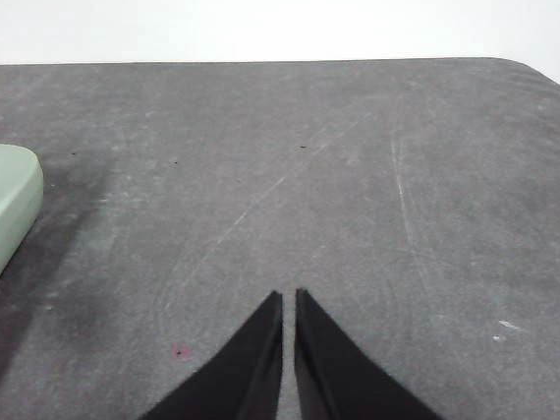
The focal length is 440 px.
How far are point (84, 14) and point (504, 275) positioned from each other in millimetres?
631

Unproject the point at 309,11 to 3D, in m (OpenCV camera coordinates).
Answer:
(0.043, -0.287, 0.635)

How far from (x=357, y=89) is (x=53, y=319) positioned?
1.487 feet

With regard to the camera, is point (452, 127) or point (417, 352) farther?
point (452, 127)

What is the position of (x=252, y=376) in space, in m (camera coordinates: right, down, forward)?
(-0.005, 0.030, 0.080)

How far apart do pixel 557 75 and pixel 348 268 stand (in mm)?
608

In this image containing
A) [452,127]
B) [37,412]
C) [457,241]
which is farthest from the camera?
[452,127]

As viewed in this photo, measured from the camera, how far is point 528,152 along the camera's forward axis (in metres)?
0.436

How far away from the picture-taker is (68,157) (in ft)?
1.397

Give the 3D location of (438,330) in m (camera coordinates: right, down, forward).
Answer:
(0.092, 0.070, 0.259)

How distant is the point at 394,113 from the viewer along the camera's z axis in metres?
0.514

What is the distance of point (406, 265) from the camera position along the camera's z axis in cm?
30.4

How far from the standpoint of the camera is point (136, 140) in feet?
1.502

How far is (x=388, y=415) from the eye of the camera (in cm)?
6.8

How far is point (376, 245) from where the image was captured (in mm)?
321

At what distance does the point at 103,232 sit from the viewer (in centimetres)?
33.4

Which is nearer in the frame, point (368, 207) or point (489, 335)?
point (489, 335)

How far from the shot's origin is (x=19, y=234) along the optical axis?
0.286m

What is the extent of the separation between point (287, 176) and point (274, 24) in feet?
1.130

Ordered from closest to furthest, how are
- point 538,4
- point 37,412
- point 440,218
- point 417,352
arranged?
point 37,412 → point 417,352 → point 440,218 → point 538,4

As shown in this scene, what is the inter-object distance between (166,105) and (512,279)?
413 millimetres

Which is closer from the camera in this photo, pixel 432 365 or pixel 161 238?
pixel 432 365

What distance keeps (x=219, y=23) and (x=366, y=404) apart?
0.654m
